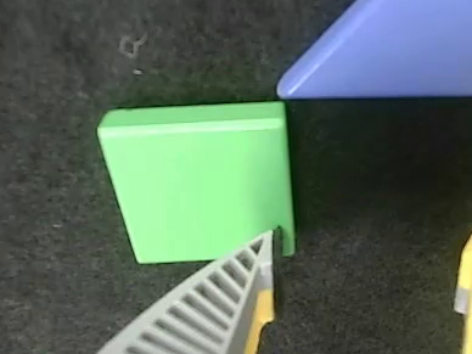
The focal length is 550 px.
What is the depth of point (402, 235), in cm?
12.8
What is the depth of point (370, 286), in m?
0.137
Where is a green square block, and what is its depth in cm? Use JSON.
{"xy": [201, 178], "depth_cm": 11.0}
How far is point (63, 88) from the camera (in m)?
0.108
